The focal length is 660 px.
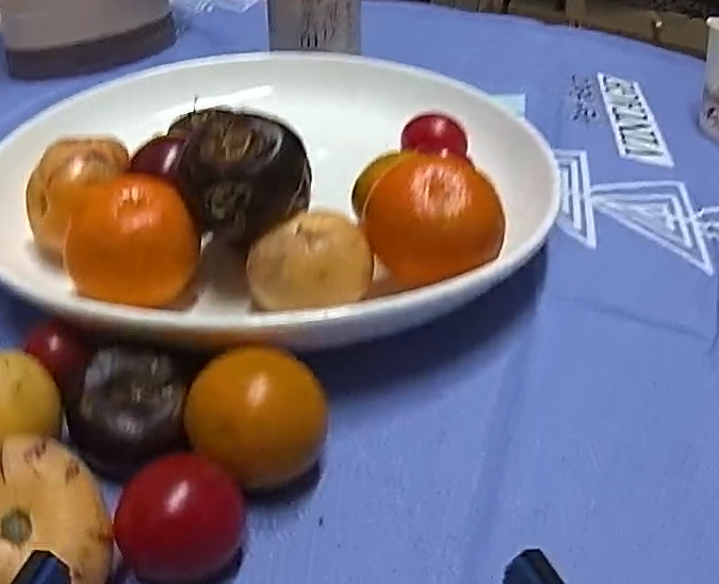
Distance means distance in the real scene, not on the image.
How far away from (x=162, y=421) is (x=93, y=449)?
0.022 metres

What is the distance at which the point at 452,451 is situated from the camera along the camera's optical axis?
0.191 metres

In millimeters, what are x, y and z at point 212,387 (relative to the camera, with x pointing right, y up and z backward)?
(-38, -24, -165)

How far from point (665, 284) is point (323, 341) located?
166mm

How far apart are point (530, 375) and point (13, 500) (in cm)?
16.6

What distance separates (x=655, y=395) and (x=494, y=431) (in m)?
0.065

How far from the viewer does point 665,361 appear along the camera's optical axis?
227mm

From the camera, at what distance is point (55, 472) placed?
13.9cm

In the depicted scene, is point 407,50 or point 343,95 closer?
point 343,95

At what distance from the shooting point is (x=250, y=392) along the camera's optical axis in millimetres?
163

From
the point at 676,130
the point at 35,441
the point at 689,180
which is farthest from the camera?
the point at 676,130

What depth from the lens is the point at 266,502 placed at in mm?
173

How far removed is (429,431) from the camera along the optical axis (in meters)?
0.197

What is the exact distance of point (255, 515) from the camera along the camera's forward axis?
16.9 cm

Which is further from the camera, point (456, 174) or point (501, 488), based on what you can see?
point (456, 174)

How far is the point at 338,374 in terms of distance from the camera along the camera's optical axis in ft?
0.705

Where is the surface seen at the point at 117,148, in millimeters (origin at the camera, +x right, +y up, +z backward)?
(-101, 63, -261)

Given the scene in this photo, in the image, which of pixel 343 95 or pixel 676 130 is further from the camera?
pixel 676 130

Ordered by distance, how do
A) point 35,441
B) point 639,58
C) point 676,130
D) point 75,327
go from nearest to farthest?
point 35,441 → point 75,327 → point 676,130 → point 639,58

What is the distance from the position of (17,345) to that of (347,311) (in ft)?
0.425

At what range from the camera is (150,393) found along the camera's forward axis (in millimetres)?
177

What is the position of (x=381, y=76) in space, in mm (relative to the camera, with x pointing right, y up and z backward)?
(15, 126, -367)

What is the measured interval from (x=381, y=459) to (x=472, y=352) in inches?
2.32
